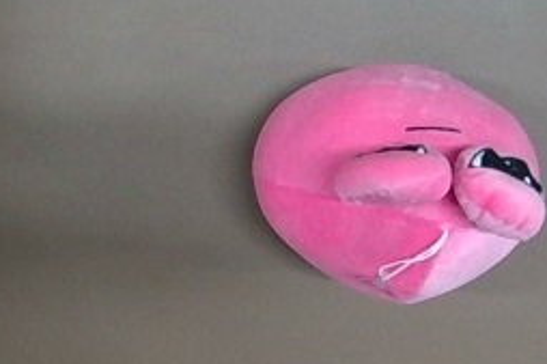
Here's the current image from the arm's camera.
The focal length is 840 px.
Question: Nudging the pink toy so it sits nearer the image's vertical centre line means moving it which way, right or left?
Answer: left

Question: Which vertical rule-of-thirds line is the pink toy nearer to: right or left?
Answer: right

